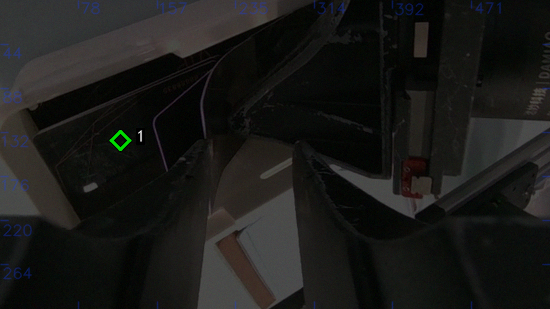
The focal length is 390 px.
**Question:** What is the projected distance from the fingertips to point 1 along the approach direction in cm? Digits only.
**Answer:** 1.1

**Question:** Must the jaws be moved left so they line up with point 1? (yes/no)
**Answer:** Yes

